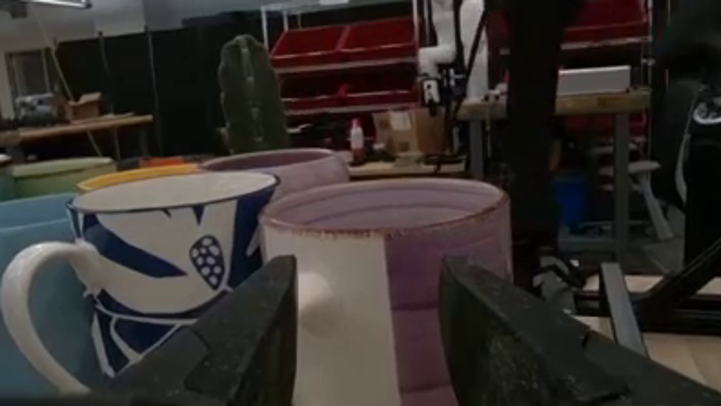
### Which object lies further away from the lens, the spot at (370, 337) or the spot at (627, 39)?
the spot at (627, 39)

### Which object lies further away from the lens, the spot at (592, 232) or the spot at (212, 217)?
the spot at (592, 232)

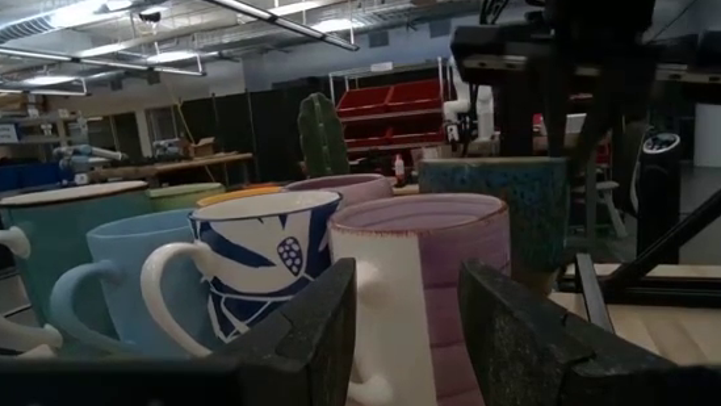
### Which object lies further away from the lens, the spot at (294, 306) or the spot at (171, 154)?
the spot at (171, 154)

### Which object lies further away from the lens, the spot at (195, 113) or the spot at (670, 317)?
the spot at (195, 113)

